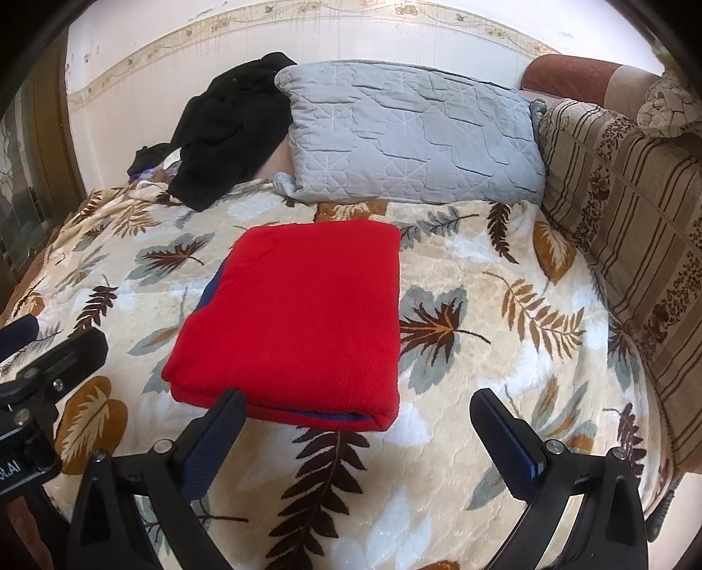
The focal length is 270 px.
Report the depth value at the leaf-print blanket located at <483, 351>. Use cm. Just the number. 26.4
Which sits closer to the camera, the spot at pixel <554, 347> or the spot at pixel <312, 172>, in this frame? spot at pixel <554, 347>
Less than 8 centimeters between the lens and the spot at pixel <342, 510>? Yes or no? No
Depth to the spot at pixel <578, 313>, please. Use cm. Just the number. 30.4
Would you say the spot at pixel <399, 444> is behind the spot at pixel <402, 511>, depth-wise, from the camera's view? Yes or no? Yes
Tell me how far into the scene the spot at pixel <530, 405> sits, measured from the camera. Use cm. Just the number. 21.2
